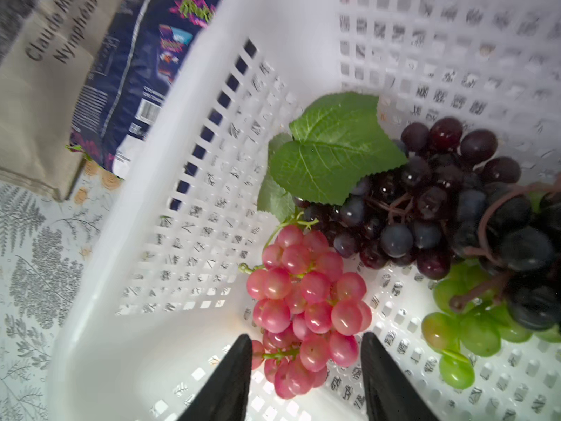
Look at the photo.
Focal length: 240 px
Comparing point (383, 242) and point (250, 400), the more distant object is point (250, 400).
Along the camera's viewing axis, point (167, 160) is 13.0 centimeters out.
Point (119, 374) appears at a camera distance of 14.0 centimeters.
